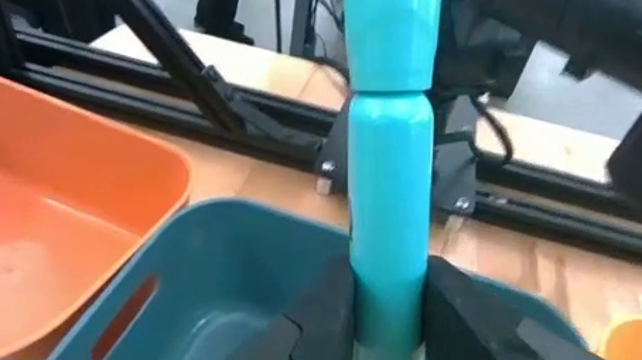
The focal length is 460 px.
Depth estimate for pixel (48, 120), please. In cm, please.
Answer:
29.3 cm
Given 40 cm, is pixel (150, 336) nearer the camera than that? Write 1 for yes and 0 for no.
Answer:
1
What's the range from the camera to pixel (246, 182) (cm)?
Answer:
36.7 cm
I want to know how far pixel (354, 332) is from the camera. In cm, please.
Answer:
9.7 cm
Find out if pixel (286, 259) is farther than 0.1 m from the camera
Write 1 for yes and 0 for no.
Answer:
1
